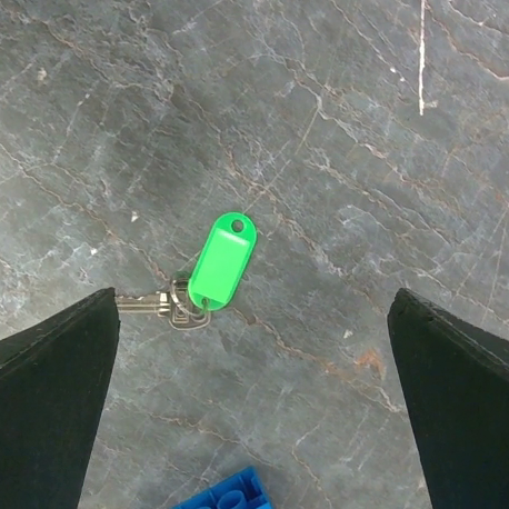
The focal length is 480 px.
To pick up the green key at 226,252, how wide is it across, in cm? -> Something like 2.2 cm.
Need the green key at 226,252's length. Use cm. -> Around 4.8 cm, longest side.
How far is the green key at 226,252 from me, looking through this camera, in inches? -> Around 9.0 in.
